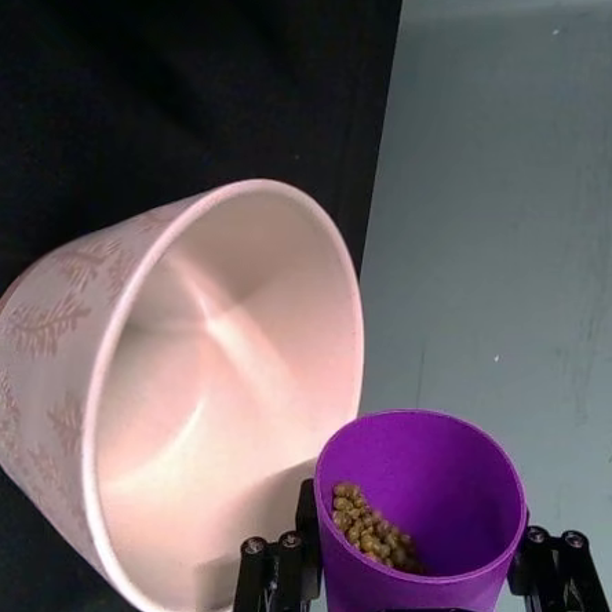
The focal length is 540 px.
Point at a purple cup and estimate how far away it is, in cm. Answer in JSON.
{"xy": [441, 480], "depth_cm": 15.9}
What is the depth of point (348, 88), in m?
0.35
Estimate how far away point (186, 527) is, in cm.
19.1
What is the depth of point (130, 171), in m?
0.21
